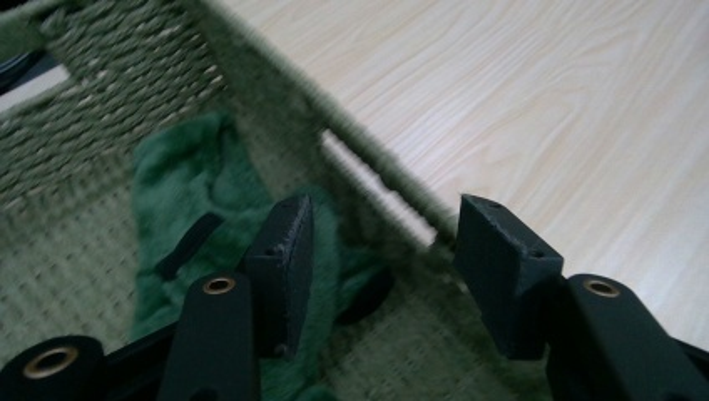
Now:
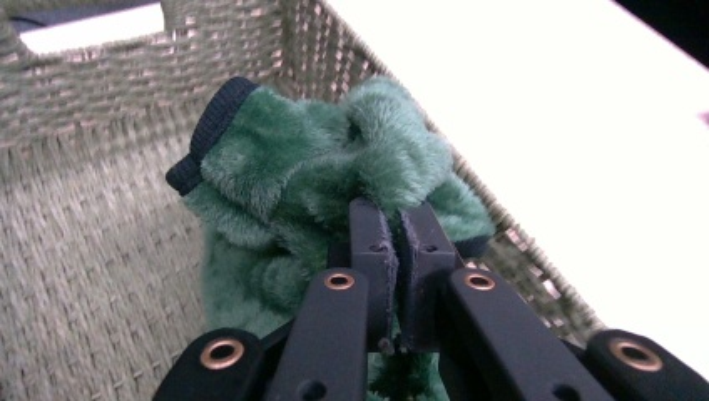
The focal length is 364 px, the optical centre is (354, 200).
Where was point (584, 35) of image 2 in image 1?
out of view
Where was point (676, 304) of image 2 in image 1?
out of view
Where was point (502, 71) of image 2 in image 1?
[481, 15]
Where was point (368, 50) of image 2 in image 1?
[262, 45]
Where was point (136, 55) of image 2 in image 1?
[51, 112]
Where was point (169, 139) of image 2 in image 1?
[118, 188]
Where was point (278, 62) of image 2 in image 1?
[217, 76]
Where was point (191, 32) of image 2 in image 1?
[101, 72]
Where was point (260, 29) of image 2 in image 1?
[178, 47]
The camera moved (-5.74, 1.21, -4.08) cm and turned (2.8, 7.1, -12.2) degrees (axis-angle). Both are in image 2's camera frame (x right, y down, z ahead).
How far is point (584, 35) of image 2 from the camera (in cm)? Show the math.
Same point in image 1: out of view, so can't triangulate
Depth by eye ≈ 48.5 cm
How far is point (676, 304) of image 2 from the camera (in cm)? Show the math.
Same point in image 1: out of view, so can't triangulate
Depth by eye ≈ 30.7 cm
